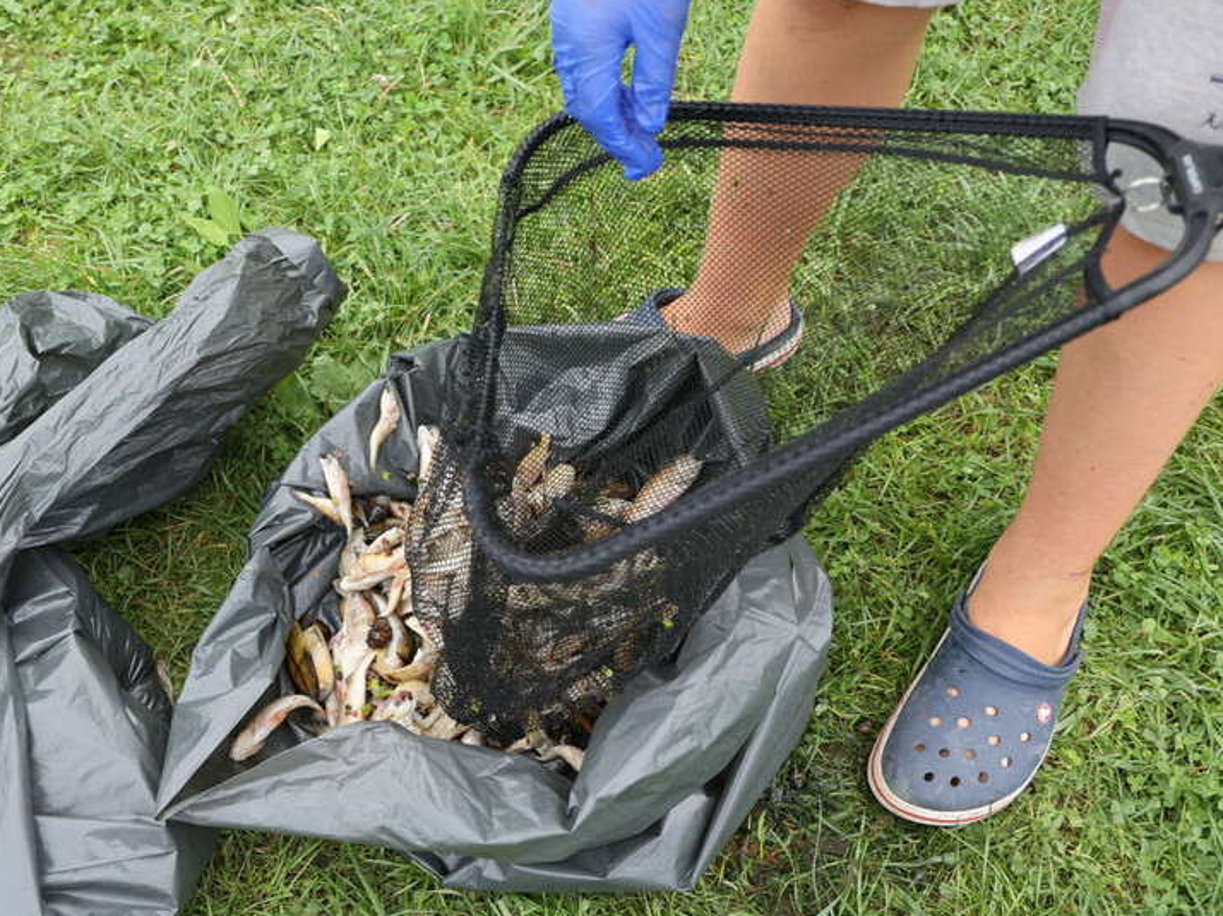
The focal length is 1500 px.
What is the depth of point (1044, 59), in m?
1.725
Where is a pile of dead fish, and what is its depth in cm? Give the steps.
Location: (410, 649)
Opposite edges: (230, 747), (698, 473)
Apparent size = √((698 − 230)² + (747 − 473)²) = 542 px
True size ≈ 45.9 cm
Distance from the camera = focal length × true size ÷ apparent size = 1500 × 45.9 ÷ 542 = 127.0 cm
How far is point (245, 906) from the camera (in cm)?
123.7
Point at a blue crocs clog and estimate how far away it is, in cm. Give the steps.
Location: (970, 725)
Opposite edges: (900, 815), (1079, 606)
Apparent size = √((1079 − 900)² + (815 − 606)²) = 275 px
True size ≈ 23.1 cm
Distance from the camera = focal length × true size ÷ apparent size = 1500 × 23.1 ÷ 275 = 126.0 cm
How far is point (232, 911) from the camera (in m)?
1.236
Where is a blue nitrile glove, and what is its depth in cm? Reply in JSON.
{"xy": [624, 14], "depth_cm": 98.3}
